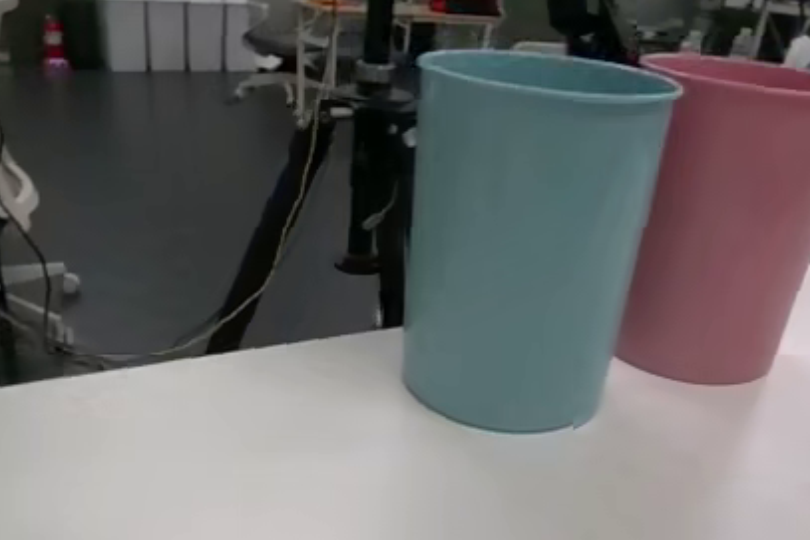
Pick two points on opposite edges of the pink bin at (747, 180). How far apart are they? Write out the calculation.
Real span ~ 26.2 cm
Edges: (727, 384), (760, 65)
Span in pixels = sqrt((760 - 727)**2 + (384 - 65)**2) = 321 px
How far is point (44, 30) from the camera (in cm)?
584.0
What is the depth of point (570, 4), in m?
0.780
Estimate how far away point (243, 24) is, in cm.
617.3
